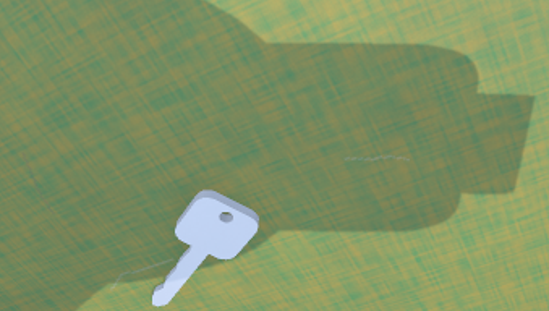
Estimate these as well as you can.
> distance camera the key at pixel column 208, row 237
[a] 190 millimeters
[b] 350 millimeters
[a] 190 millimeters
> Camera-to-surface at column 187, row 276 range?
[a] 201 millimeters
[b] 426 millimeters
[a] 201 millimeters
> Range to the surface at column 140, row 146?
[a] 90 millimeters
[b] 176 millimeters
[b] 176 millimeters
